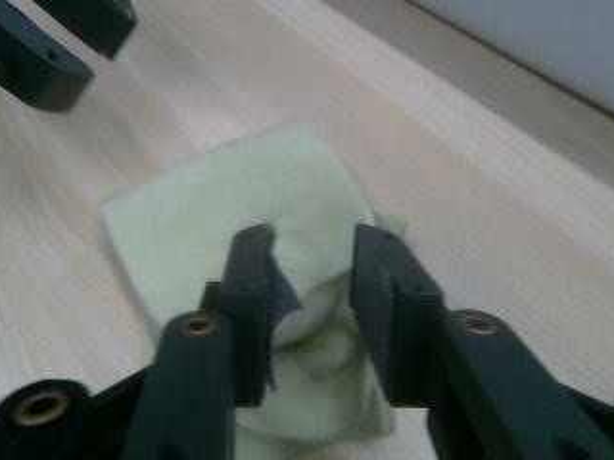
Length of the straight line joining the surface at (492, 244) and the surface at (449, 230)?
approx 0.015 meters

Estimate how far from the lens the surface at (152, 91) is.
Maybe 0.190 meters.

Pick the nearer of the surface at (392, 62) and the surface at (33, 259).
The surface at (33, 259) is closest.

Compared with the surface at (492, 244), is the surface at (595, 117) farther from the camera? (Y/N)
Y

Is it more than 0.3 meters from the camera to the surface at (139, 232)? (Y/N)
N

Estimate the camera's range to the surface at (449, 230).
The surface at (449, 230) sits about 0.159 meters away.

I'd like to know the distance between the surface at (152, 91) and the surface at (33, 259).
That's roughly 0.092 meters.

